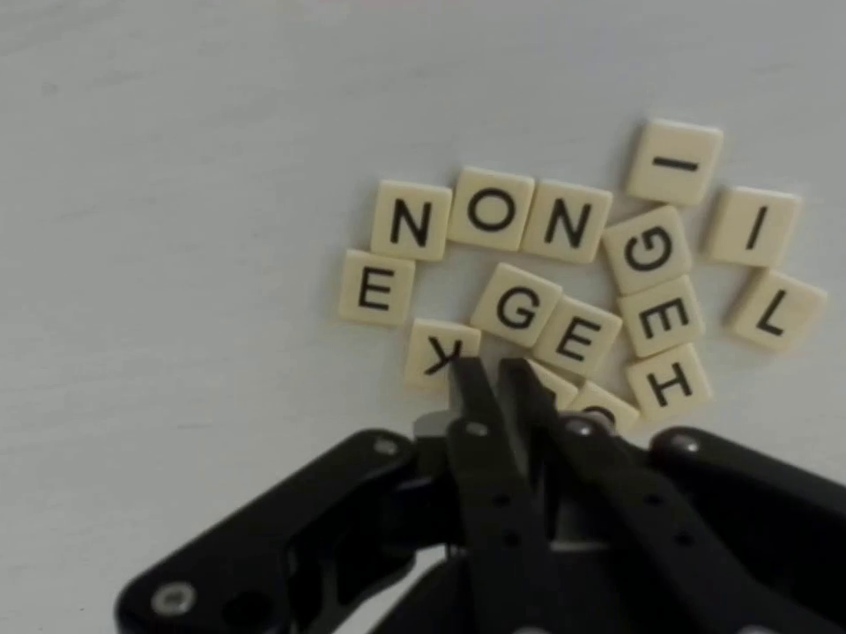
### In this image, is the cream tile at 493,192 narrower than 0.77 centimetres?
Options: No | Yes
No

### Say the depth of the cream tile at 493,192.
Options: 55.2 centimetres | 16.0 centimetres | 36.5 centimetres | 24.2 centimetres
16.0 centimetres

